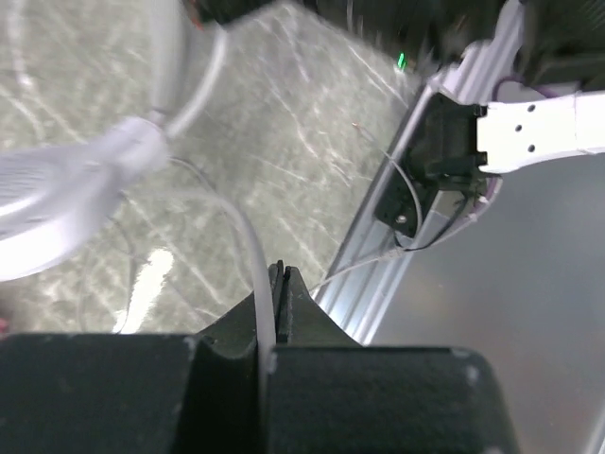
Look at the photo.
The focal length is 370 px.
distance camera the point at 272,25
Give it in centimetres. Maybe 48.5 centimetres.
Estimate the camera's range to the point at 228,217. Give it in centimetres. Depth: 47.5 centimetres.
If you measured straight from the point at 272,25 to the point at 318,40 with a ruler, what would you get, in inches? I'd say 2.5 inches.
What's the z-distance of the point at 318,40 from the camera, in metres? It's roughly 0.495 metres from the lens.
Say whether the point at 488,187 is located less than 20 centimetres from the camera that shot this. no
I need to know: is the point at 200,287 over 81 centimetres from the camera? no
